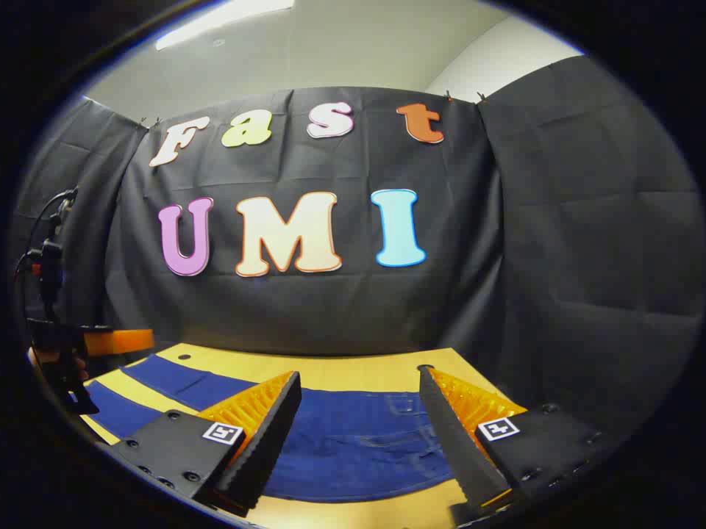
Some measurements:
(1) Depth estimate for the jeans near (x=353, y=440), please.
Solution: 30.9 centimetres
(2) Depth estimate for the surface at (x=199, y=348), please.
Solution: 72.8 centimetres
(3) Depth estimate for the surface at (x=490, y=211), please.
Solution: 81.4 centimetres
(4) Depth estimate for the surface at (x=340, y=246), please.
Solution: 76.7 centimetres
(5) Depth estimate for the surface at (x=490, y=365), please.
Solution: 80.2 centimetres
